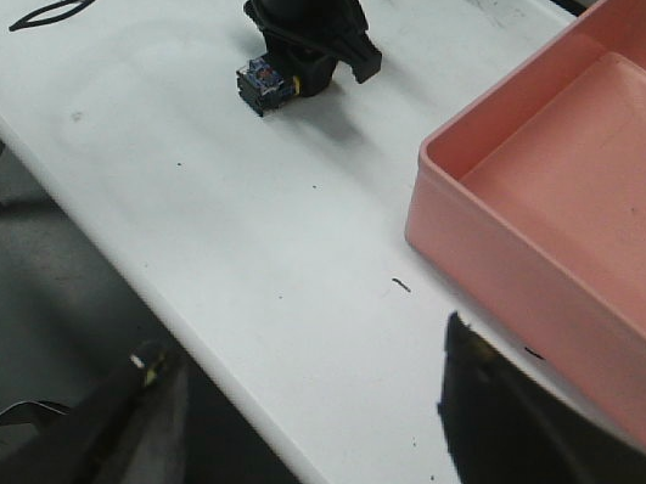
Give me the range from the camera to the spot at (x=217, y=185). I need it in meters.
0.453 m.
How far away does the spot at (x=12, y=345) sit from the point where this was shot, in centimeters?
106.6 cm.
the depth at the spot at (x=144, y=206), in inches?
17.2 in.
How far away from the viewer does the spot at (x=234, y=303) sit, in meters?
0.409 m.
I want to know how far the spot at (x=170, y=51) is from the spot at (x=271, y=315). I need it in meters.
0.259 m.
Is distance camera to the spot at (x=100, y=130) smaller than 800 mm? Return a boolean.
True
